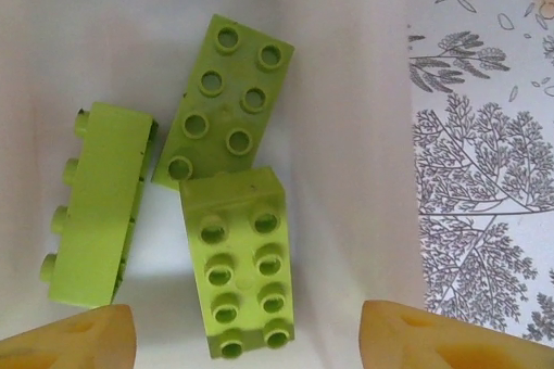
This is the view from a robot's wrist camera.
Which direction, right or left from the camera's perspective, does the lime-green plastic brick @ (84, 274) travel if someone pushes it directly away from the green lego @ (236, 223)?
Left
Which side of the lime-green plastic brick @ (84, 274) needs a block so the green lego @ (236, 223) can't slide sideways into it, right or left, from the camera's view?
Right
